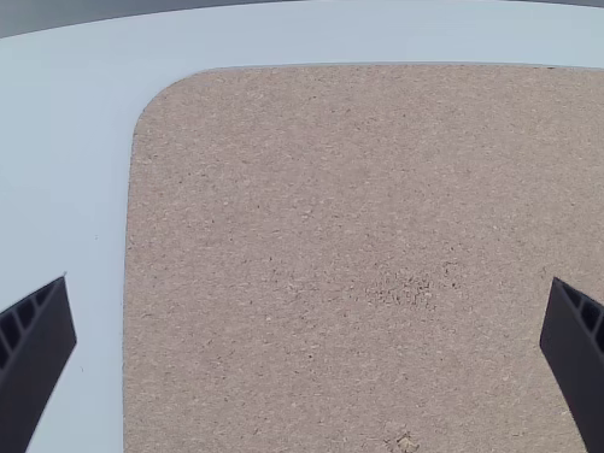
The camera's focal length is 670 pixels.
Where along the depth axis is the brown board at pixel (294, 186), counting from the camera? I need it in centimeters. 30.6 centimeters
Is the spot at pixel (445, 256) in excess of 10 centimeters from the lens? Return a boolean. true
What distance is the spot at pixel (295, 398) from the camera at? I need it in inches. 10.7 inches
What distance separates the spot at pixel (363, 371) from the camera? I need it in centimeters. 27.6 centimeters
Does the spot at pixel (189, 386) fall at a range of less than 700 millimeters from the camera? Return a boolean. true
